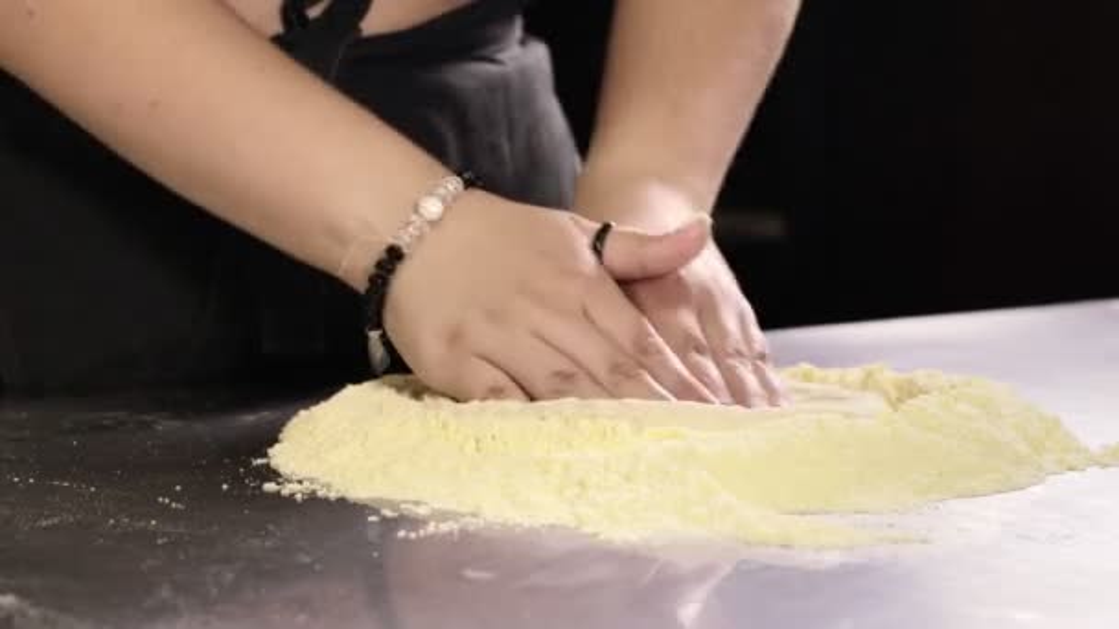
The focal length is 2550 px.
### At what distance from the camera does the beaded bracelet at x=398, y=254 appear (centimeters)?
100.4 cm

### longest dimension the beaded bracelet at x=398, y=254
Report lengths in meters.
0.080 m

